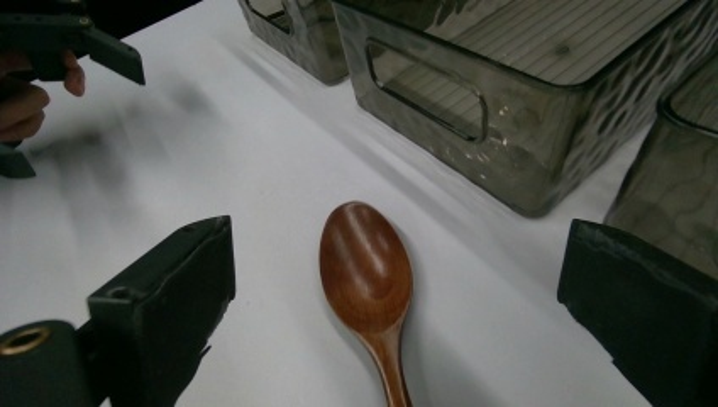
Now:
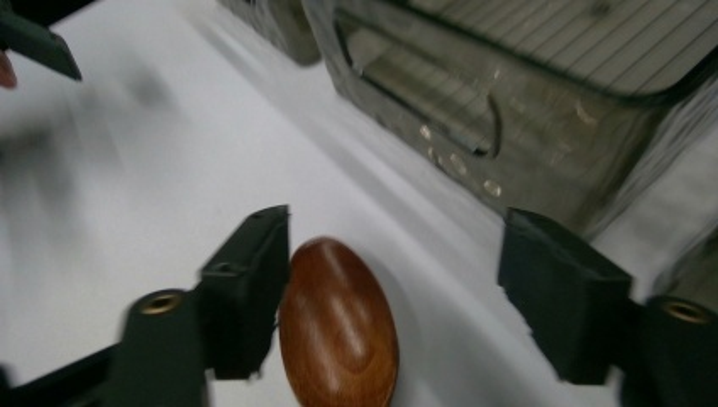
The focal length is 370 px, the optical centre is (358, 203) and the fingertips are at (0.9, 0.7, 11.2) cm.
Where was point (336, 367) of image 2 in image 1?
[365, 292]
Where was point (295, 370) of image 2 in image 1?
[333, 296]
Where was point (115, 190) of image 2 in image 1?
[165, 177]
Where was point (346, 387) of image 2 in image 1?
[372, 307]
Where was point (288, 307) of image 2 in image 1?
[326, 252]
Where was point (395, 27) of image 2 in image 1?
[415, 49]
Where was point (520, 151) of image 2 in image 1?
[499, 137]
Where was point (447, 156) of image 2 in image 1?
[447, 147]
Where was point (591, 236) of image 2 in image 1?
[551, 204]
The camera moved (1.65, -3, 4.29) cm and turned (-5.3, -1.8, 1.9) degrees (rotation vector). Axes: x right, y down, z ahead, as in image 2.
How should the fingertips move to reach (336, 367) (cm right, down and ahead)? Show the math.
In image 1: (365, 292)
Lens distortion: small
With the camera's turn undone = (365, 292) rotated by (5.3, 1.8, -1.9) degrees = (379, 256)
Disparity in y = 256 − 367 = -111 px
Pixels from centre = 256 − 203 = 53 px
Depth = (focal length × move down − pixels from centre × move ahead) ÷ disparity = (370 × (-3) − 53 × 4.29) ÷ (-111) = (-1110 − 227.37) ÷ (-111) = -1337.37 ÷ (-111) = 12.0 cm
Right of the camera = (x − centre x) × depth ÷ focal length = (336 − 358) × 12.0 ÷ 370 = -0.7 cm
Down from the camera = (y − centre y) × depth ÷ focal length = (367 − 203) × 12.0 ÷ 370 = 5.3 cm
From the fingertips = (right, down, depth) − fingertips = (-0.7, 5.3, 12.0) − (0.9, 0.7, 11.2) = (-1.6, 4.6, 0.8) cm
Between the fingers? no
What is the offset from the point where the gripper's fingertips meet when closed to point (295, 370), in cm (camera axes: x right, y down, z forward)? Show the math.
In image 1: (333, 296)
Lens distortion: small
With the camera's turn undone = (333, 296) rotated by (5.3, 1.8, -1.9) degrees = (347, 261)
Disparity in y = 261 − 370 = -109 px
Pixels from centre = 261 − 203 = 58 px
Depth = (focal length × move down − pixels from centre × move ahead) ÷ disparity = (370 × (-3) − 58 × 4.29) ÷ (-109) = (-1110 − 248.82) ÷ (-109) = -1358.82 ÷ (-109) = 12.5 cm
Right of the camera = (x − centre x) × depth ÷ focal length = (295 − 358) × 12.5 ÷ 370 = -2.1 cm
Down from the camera = (y − centre y) × depth ÷ focal length = (370 − 203) × 12.5 ÷ 370 = 5.6 cm
From the fingertips = (right, down, depth) − fingertips = (-2.1, 5.6, 12.5) − (0.9, 0.7, 11.2) = (-3.0, 4.9, 1.3) cm
Between the fingers? no
